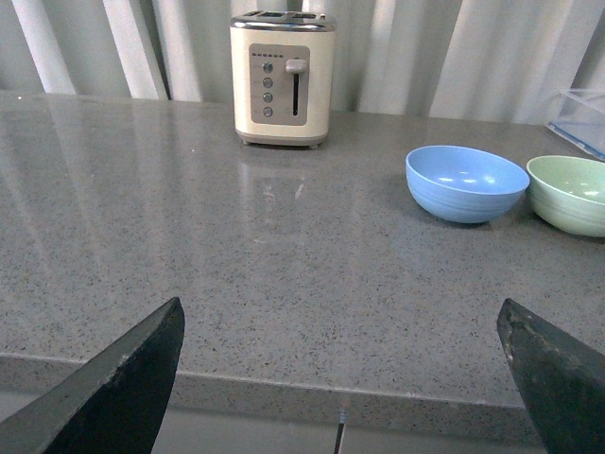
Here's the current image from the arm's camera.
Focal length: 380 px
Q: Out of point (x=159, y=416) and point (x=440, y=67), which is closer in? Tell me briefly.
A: Point (x=159, y=416), it seems.
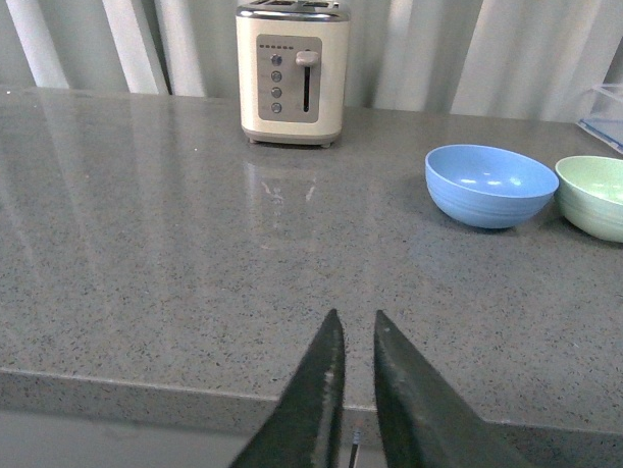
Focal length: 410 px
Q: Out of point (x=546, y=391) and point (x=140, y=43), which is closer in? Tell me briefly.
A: Point (x=546, y=391), it seems.
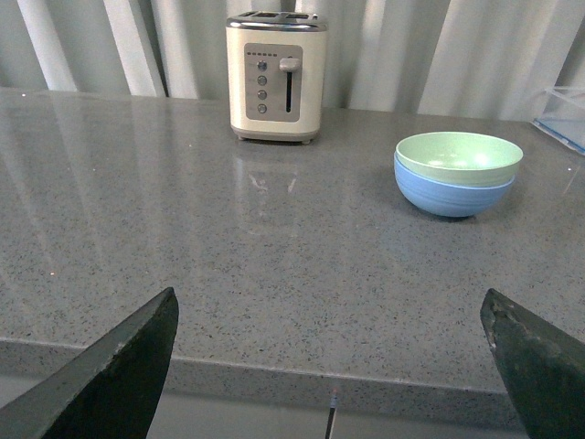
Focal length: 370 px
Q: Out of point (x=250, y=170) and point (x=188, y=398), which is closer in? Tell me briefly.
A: Point (x=188, y=398), it seems.
